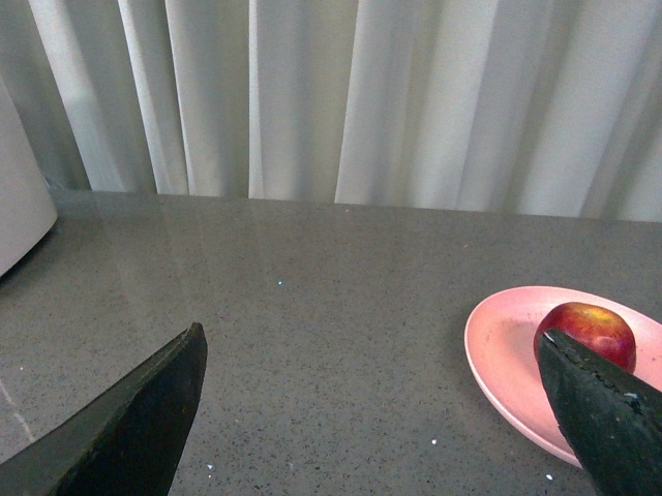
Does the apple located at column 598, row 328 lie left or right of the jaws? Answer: Hmm, right.
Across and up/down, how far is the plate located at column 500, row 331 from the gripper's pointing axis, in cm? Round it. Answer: The gripper should go 18 cm right and 23 cm down.
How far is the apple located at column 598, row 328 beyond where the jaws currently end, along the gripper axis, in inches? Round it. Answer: Around 8 in to go.
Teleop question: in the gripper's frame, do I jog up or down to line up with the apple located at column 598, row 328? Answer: In the gripper's own frame, the vertical direction toward the apple located at column 598, row 328 is down.
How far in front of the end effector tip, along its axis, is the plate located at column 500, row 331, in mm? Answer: Around 268 mm forward.
